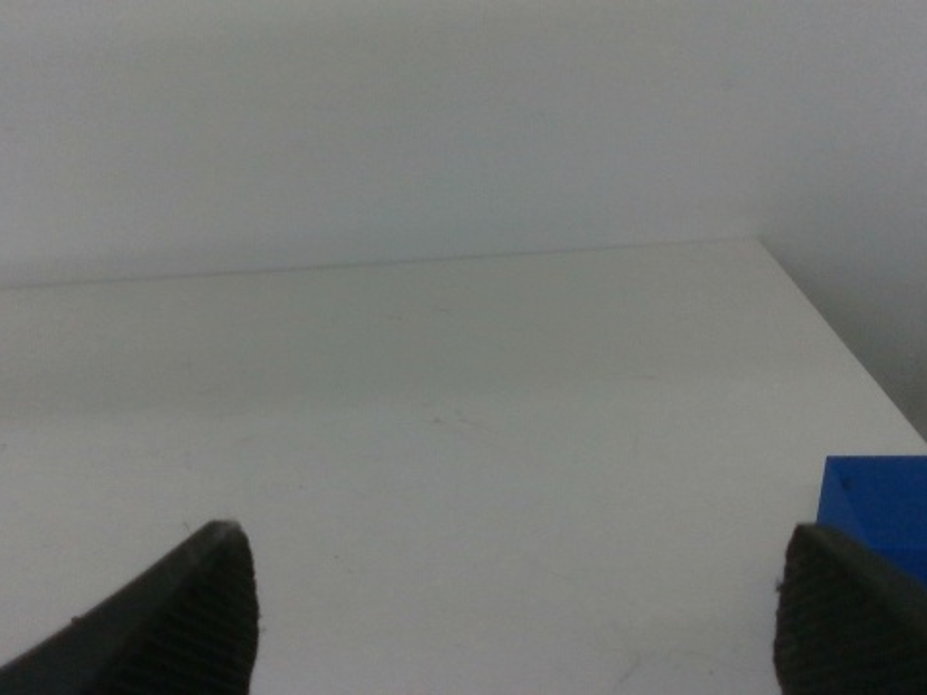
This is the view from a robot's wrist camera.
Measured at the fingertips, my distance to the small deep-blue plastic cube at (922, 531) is 0.217 m.
